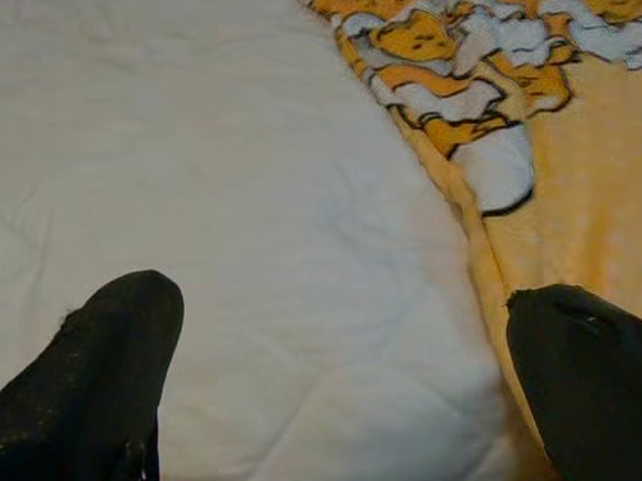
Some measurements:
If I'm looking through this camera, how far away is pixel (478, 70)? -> about 21 inches
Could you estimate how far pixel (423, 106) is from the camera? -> about 20 inches
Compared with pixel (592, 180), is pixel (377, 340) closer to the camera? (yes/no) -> yes
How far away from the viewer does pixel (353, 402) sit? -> about 12 inches
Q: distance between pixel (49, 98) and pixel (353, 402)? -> about 20 inches
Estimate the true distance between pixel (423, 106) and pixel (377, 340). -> about 11 inches
